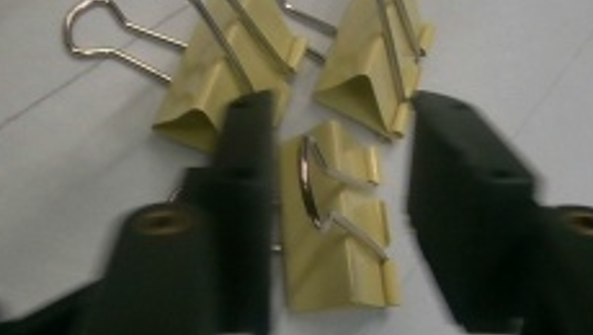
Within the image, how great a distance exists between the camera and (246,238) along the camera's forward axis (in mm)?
79

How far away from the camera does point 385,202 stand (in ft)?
0.49

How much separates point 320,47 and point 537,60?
81 mm

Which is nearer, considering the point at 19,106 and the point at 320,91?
the point at 19,106

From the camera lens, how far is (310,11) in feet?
0.53

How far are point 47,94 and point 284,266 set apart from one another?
0.07m

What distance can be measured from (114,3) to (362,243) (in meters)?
0.08

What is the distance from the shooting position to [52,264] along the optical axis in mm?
115

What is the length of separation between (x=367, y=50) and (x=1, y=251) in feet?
0.31

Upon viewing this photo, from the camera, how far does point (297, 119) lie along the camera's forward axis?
148mm

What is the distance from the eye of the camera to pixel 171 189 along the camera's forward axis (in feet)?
0.42

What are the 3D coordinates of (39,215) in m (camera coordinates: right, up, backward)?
(-0.054, -0.010, -0.117)

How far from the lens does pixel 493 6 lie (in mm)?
190

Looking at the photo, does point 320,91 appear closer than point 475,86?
Yes

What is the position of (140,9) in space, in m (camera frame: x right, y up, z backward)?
(-0.039, 0.039, -0.140)

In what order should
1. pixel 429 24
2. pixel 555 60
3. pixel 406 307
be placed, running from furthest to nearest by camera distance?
pixel 555 60, pixel 429 24, pixel 406 307

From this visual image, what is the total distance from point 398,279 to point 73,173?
8.1 cm

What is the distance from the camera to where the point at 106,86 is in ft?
0.43

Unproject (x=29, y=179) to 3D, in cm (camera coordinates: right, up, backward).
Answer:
(-5.7, -0.3, -11.9)

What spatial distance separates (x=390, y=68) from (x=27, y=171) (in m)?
0.09

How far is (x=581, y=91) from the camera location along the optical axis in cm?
19.2

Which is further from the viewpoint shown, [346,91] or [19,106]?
[346,91]

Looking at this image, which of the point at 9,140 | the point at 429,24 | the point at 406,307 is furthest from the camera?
the point at 429,24
